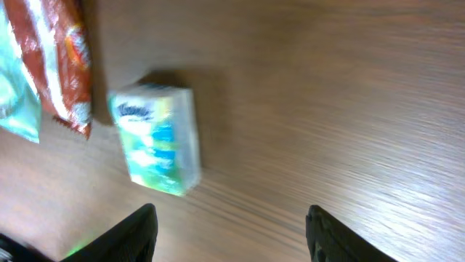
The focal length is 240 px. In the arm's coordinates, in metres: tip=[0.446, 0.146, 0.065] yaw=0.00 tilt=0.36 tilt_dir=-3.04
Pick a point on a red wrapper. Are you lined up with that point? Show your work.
Red wrapper: pixel (46, 22)
Spot straight below the gripper: (270, 136)
Error right in the picture ~ -0.149 m
Error up in the picture ~ 0.067 m
Picture right, in the arm's axes = (cos(yaw), sin(yaw)) = (cos(0.00), sin(0.00)) = (1.000, 0.000)
Picture up, in the arm's axes = (-sin(yaw), cos(yaw)) = (0.000, 1.000)
Move = error right * picture right + error up * picture up = -0.149 * (1.000, 0.000) + 0.067 * (0.000, 1.000) = (-0.149, 0.067) m
Target = tip + move = (0.446, 0.146) + (-0.149, 0.067) = (0.297, 0.213) m
Distance to move = sqrt((-0.149)**2 + 0.067**2) = 0.163 m
Lined up (within 0.02 m)? 0.163 >= 0.02, so no
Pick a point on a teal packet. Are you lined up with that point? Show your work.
Teal packet: pixel (150, 108)
Spot straight below the gripper: (270, 136)
Error right in the picture ~ -0.069 m
Error up in the picture ~ 0.021 m
Picture right, in the arm's axes = (cos(yaw), sin(yaw)) = (cos(0.00), sin(0.00)) = (1.000, 0.000)
Picture up, in the arm's axes = (-sin(yaw), cos(yaw)) = (0.000, 1.000)
Move = error right * picture right + error up * picture up = -0.069 * (1.000, 0.000) + 0.021 * (0.000, 1.000) = (-0.069, 0.021) m
Target = tip + move = (0.446, 0.146) + (-0.069, 0.021) = (0.377, 0.167) m
Distance to move = sqrt((-0.069)**2 + 0.021**2) = 0.072 m
Lined up (within 0.02 m)? 0.072 >= 0.02, so no
